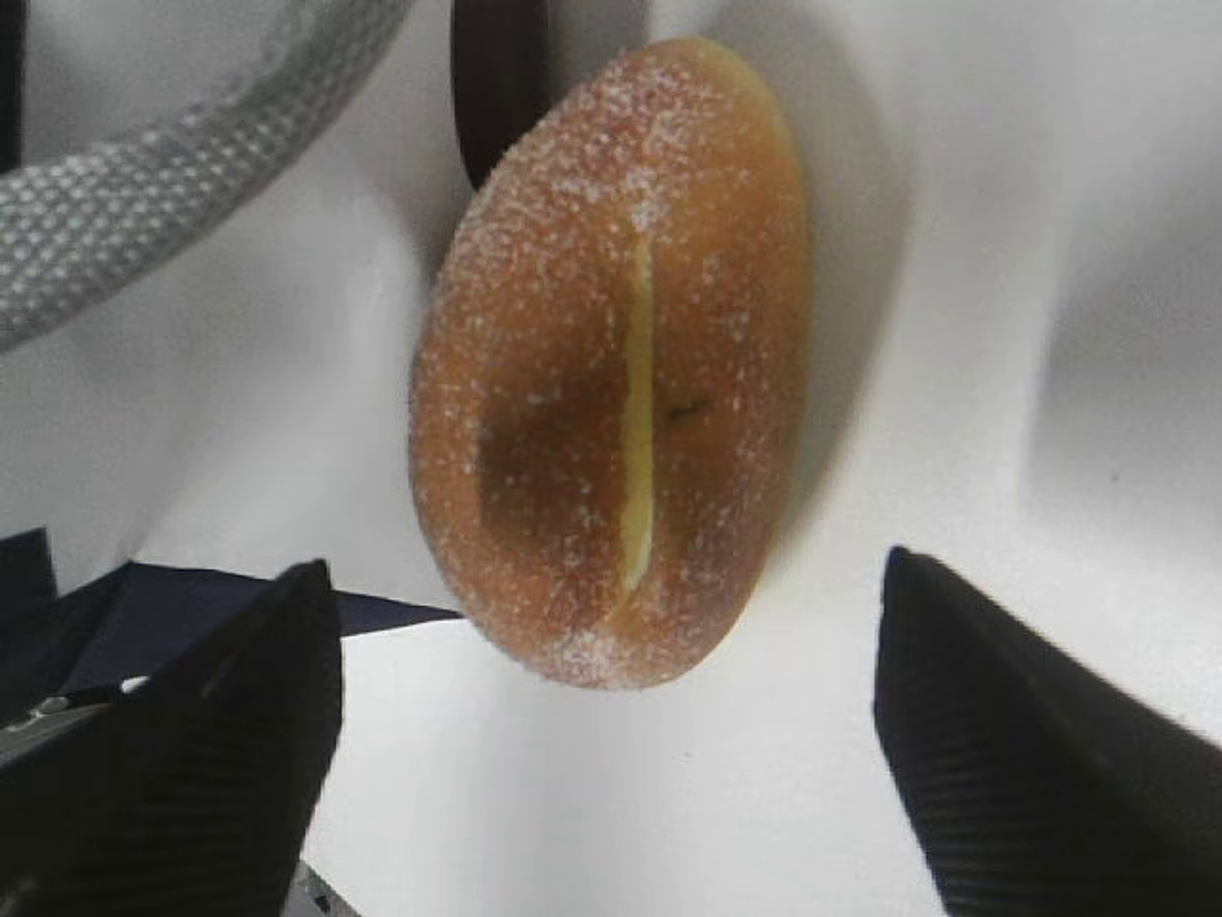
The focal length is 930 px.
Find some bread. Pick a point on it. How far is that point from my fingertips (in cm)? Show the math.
Where the fingertips would meet: at (606, 619), depth ≈ 12.1 cm
Bread: at (608, 373), depth ≈ 14.0 cm
Forward = object depth - fingertip depth = 14.0 - 12.1 = 1.9 cm
Right of the fingertips ≈ 0.0 cm
Down from the fingertips ≈ -3.3 cm
Total distance = √(forward² + right² + down²) = √(1.9² + 0.0² + (-3.3)²) = 3.8 cm
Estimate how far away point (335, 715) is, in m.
0.117
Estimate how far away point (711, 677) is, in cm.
21.5
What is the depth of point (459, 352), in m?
0.147
